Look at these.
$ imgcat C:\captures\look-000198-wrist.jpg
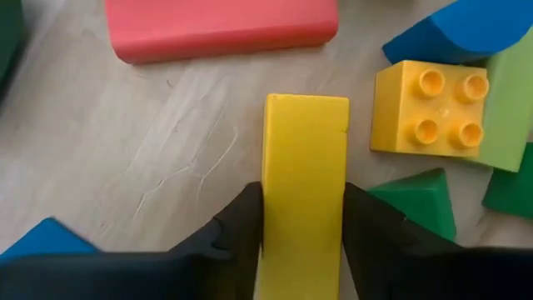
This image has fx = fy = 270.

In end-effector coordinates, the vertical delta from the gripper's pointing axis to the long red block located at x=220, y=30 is 63 millimeters up.
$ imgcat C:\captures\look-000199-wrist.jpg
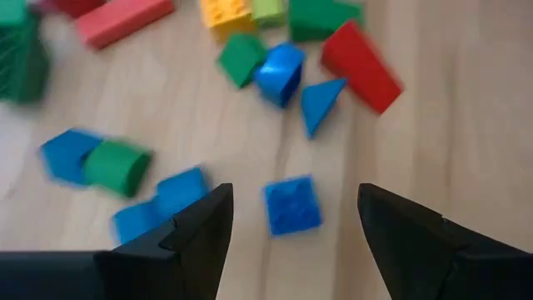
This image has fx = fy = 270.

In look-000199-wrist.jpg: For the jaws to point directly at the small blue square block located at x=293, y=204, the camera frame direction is down.
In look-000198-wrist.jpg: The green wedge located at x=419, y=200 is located 46 millimeters from the end effector's fingertips.
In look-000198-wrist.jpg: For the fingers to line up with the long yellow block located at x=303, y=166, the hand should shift 2 millimeters to the right.
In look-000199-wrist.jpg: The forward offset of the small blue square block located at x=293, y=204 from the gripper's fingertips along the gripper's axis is 53 millimeters.
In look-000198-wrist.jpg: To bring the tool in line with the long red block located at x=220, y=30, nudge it left.
